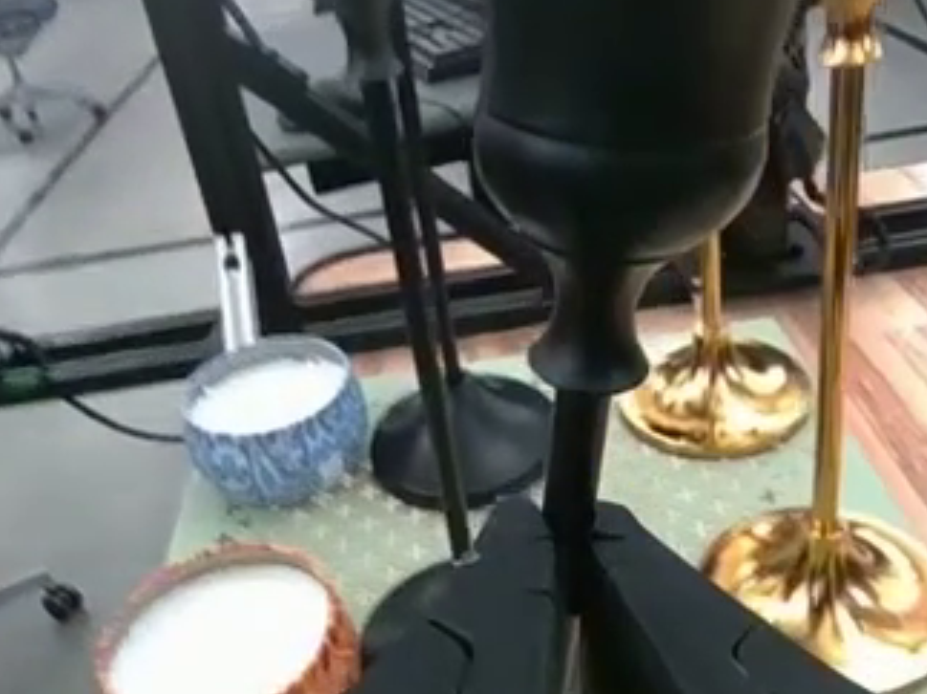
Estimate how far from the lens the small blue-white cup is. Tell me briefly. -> The small blue-white cup sits about 29.8 cm away.
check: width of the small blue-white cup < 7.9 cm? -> yep
